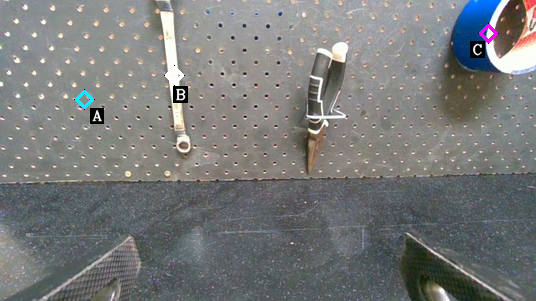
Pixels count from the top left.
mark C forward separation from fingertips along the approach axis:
24.4 centimetres
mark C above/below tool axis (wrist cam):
Up: 6.0 centimetres
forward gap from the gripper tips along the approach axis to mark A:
22.8 centimetres
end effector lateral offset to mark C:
Right: 21.6 centimetres
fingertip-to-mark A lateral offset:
Left: 22.6 centimetres
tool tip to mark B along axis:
23.8 centimetres
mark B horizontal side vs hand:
Left
